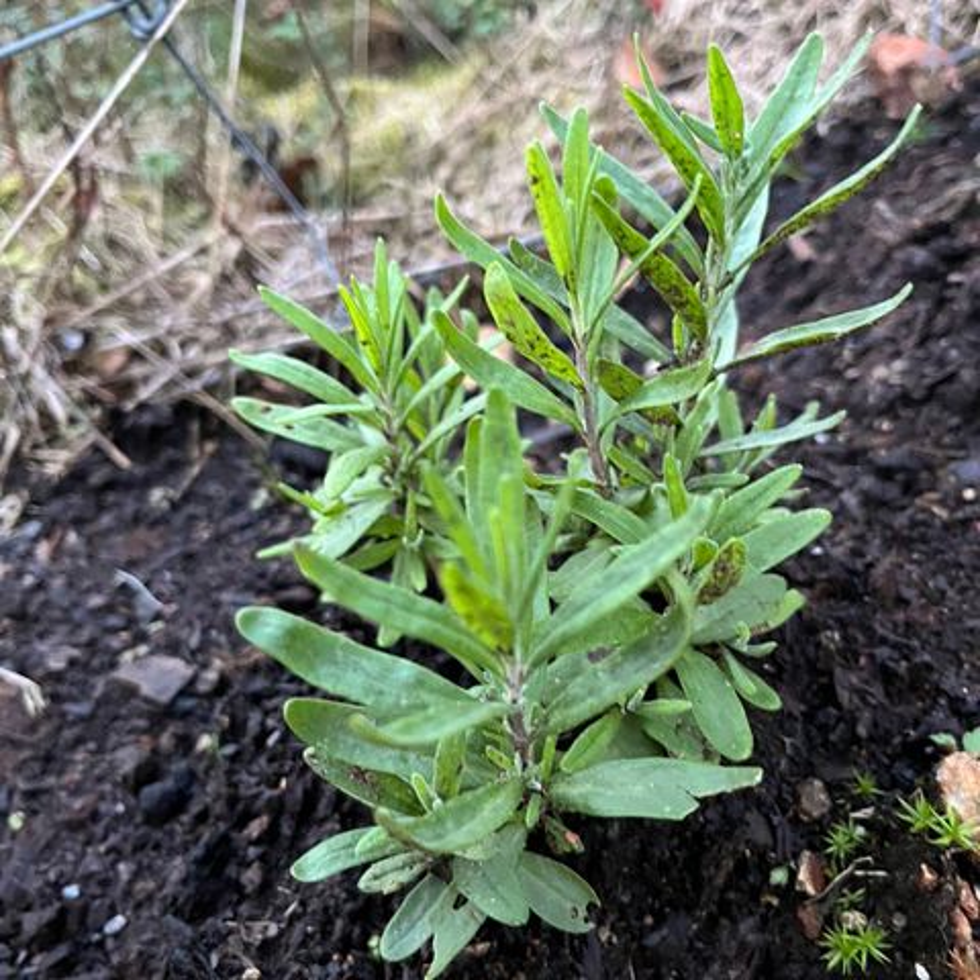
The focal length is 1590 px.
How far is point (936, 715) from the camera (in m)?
0.42
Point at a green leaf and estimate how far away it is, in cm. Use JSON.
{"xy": [344, 662], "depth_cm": 32.9}
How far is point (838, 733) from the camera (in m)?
0.42
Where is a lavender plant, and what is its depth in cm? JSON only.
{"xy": [370, 419], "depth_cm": 42.3}
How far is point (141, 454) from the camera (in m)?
0.58
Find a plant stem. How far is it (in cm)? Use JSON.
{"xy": [591, 425], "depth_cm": 37.5}
